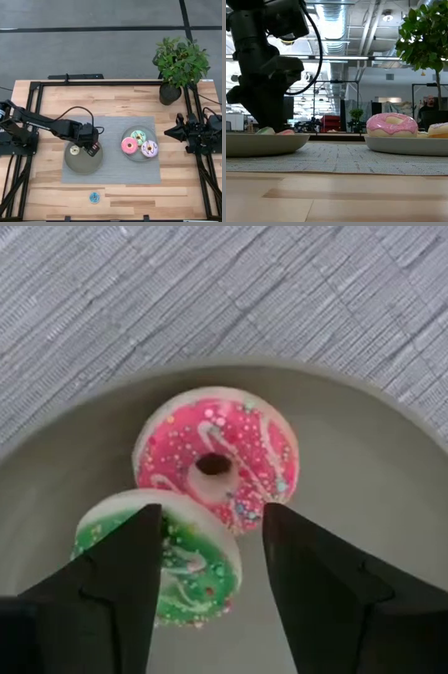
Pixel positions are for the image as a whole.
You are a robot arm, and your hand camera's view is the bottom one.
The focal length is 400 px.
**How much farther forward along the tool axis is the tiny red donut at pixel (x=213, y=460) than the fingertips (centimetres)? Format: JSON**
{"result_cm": 1.3}

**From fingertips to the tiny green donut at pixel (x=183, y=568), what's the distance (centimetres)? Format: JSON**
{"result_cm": 1.5}

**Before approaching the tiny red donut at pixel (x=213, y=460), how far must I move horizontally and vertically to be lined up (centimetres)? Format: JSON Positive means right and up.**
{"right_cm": 0.0, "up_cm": 1.3}

